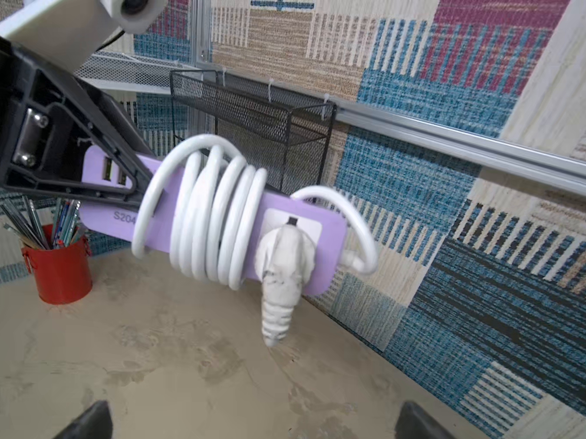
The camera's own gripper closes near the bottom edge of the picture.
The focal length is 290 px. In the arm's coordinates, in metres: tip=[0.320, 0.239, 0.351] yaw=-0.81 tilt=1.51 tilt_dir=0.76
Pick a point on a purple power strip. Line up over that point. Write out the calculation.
Purple power strip: at (332, 232)
Spot straight below the gripper: below the image
Gap right in the image ≈ 0.039 m
Gap up in the image ≈ 0.094 m
Image right, in the arm's axes = (cos(yaw), sin(yaw)) = (cos(-0.81), sin(-0.81)) = (0.689, -0.724)
Image up, in the arm's axes = (-sin(yaw), cos(yaw)) = (0.724, 0.689)
Move = gap right × image right + gap up × image up = 0.039 × (0.689, -0.724) + 0.094 × (0.724, 0.689) = (0.095, 0.037) m
Target = tip + move = (0.320, 0.239) + (0.095, 0.037) = (0.415, 0.276) m
Length of the move = √(0.095² + 0.037²) = 0.102 m
Lined up already (within 0.02 m)? 0.102 ≥ 0.02, so no
